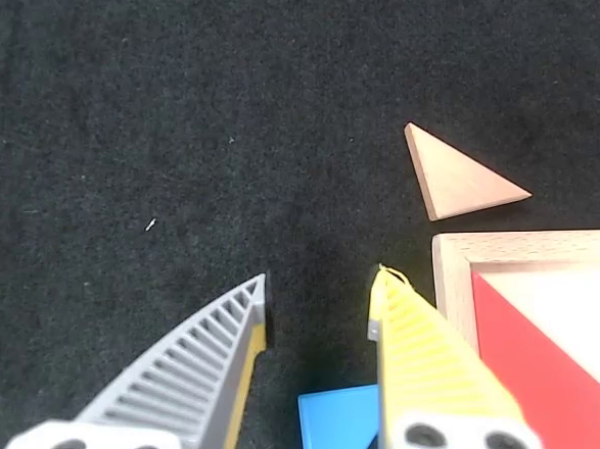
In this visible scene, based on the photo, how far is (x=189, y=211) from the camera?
156mm

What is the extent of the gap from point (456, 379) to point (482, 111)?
112 mm

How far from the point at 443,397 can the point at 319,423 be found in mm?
63

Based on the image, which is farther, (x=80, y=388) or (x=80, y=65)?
(x=80, y=65)

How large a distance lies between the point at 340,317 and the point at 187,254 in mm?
55

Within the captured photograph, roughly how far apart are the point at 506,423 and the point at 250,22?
152 millimetres

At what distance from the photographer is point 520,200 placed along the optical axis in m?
0.17

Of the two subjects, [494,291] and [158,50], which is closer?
[494,291]

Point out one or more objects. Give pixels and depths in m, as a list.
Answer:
- plain wooden triangle [457, 179]: 0.156 m

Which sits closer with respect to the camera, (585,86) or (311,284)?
(311,284)

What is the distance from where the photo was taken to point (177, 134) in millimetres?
161

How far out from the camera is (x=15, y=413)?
0.462 ft

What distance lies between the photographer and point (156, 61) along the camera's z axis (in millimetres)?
166

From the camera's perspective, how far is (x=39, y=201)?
6.06 inches

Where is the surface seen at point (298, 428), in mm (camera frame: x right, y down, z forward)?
(0, 63, 145)

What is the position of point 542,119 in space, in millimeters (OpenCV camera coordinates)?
(89, -38, 172)

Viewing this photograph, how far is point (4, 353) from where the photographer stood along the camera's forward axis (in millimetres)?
144

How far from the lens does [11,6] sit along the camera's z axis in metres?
0.17
